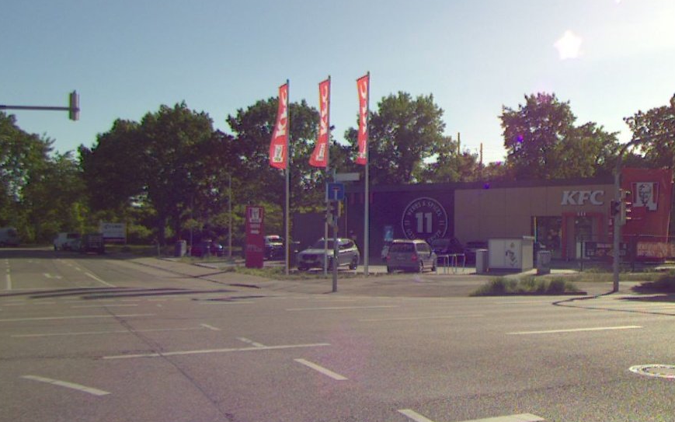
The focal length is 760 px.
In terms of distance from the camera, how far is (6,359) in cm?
926

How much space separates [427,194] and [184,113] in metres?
36.1

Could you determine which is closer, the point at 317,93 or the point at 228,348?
the point at 228,348

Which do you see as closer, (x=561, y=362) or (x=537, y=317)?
(x=561, y=362)

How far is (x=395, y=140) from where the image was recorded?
79669 mm

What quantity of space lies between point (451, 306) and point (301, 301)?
4243 millimetres

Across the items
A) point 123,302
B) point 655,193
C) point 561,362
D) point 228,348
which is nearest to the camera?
point 561,362

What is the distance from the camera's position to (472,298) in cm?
2047

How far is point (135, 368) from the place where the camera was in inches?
334

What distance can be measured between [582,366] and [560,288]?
17.9 m

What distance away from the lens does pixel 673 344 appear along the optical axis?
980 cm

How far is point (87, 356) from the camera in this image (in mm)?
9476

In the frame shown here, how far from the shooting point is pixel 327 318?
1457 centimetres

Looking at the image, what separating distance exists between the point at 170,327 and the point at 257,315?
8.62 ft

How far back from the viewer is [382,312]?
15461 mm

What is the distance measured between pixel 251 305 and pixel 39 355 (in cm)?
895

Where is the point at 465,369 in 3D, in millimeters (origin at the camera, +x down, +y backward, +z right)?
(1616, -7986, 1370)

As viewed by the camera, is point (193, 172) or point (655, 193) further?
point (193, 172)

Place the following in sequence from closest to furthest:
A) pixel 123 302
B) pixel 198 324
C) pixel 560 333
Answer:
pixel 560 333 < pixel 198 324 < pixel 123 302

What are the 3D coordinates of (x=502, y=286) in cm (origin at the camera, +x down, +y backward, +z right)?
(243, -2517, 555)

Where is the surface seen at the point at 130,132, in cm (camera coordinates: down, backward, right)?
(-757, -8174, -2062)

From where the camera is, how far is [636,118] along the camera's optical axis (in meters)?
72.3

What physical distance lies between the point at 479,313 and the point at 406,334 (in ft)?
14.5
